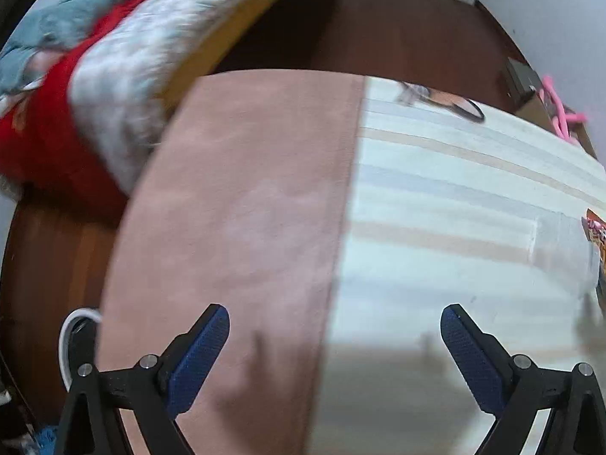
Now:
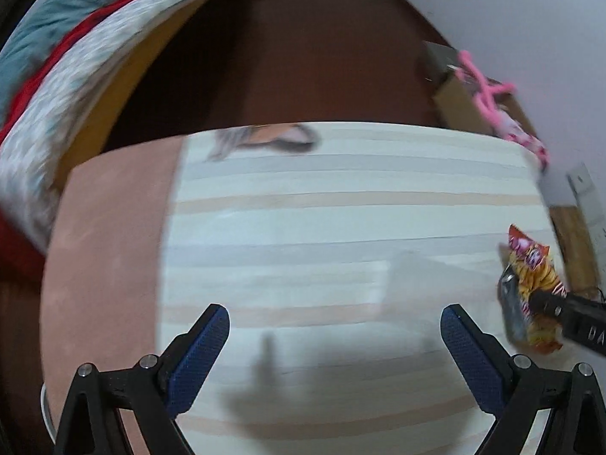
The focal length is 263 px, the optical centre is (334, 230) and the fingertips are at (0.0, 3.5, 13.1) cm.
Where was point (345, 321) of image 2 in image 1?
[514, 261]
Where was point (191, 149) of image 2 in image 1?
[374, 88]
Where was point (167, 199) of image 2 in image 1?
[357, 123]
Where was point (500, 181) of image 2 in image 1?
[592, 187]
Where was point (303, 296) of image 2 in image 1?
[488, 233]
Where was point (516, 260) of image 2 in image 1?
[593, 236]
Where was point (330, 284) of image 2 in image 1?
[505, 229]
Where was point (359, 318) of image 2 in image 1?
[522, 261]
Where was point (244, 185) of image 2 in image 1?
[432, 132]
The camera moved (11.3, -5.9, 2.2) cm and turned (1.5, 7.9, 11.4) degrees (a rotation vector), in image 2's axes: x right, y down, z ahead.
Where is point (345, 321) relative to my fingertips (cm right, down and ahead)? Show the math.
Match in image 1: (514, 261)
Lens distortion: too large to triangulate
Depth by eye: about 16.9 cm
Right of the camera: about 0.7 cm
Down from the camera: about 6.1 cm
From the fingertips = (right, down, depth) - fingertips = (0.7, 6.1, 16.9) - (0.0, 3.5, 13.1) = (0.7, 2.6, 3.8) cm
Between the fingers? no
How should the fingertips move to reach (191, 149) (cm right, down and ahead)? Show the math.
Match in image 1: (374, 88)
Lens distortion: too large to triangulate
Depth by eye: about 21.2 cm
Right of the camera: about -13.4 cm
Down from the camera: about -7.6 cm
From the fingertips = (right, down, depth) - fingertips = (-13.4, -7.6, 21.2) - (0.0, 3.5, 13.1) = (-13.4, -11.1, 8.1) cm
Between the fingers? no
